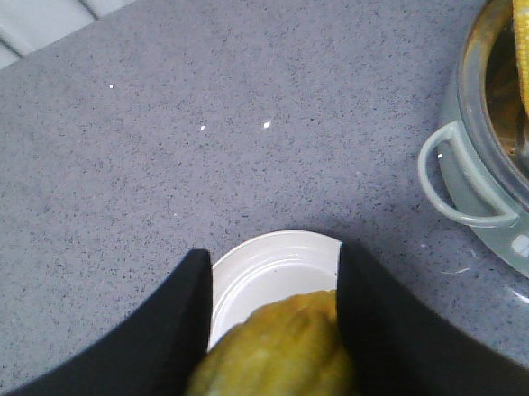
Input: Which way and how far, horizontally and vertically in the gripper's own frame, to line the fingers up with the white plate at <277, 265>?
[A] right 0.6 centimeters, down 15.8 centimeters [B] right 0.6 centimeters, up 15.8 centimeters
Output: A
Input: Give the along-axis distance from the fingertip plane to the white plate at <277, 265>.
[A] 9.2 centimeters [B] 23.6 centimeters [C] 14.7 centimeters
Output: B
